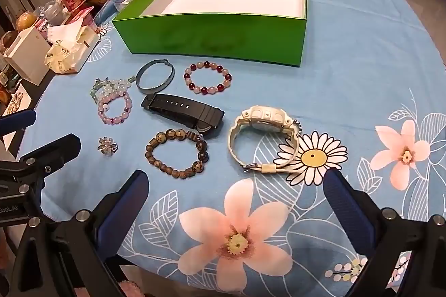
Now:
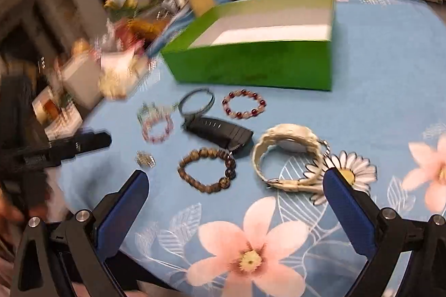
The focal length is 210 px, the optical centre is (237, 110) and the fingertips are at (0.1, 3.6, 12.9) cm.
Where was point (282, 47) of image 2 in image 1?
[251, 21]
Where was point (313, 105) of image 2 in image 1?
[281, 81]
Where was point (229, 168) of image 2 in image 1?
[201, 151]
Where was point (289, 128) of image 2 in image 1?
[266, 112]
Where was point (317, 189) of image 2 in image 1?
[294, 171]
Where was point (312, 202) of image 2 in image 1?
[289, 182]
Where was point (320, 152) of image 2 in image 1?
[295, 134]
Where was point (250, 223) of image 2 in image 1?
[231, 208]
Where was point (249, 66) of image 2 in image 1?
[213, 37]
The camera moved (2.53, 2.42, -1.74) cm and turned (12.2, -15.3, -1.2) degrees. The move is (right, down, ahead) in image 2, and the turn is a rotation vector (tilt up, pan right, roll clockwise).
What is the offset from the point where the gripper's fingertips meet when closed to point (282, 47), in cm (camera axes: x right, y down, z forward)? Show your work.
In image 1: (251, 21)
Lens distortion: small
Corrected for the turn = (251, 21) rotated by (-12.2, 15.3, 1.2) degrees = (309, 68)
Shift in x = 309 - 282 = 27 px
Pixels from centre = 309 - 237 = 72 px
Depth = (focal length * move right - pixels from centre * move ahead) / shift = (210 * 2.53 - 72 * (-1.74)) / 27 = (531.3 - (-125.28)) / 27 = 656.58 / 27 = 24.3 cm
Right of the camera: about 5.5 cm
Down from the camera: about -7.7 cm
Offset = (right, down, depth) - fingertips = (5.5, -7.7, 24.3) - (0.1, 3.6, 12.9) = (5.4, -11.3, 11.4) cm
Between the fingers? no
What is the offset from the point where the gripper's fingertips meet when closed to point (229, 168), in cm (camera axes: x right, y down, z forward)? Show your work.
In image 1: (201, 151)
Lens distortion: small
Corrected for the turn = (201, 151) rotated by (-12.2, 15.3, 1.2) degrees = (256, 199)
Shift in y = 199 - 168 = 31 px
Pixels from centre = 199 - 110 = 89 px
Depth = (focal length * move down - pixels from centre * move ahead) / shift = (210 * 2.42 - 89 * (-1.74)) / 31 = (508.2 - (-154.86)) / 31 = 663.06 / 31 = 21.4 cm
Right of the camera: about -0.8 cm
Down from the camera: about 6.1 cm
Offset = (right, down, depth) - fingertips = (-0.8, 6.1, 21.4) - (0.1, 3.6, 12.9) = (-0.9, 2.5, 8.5) cm
Between the fingers? no
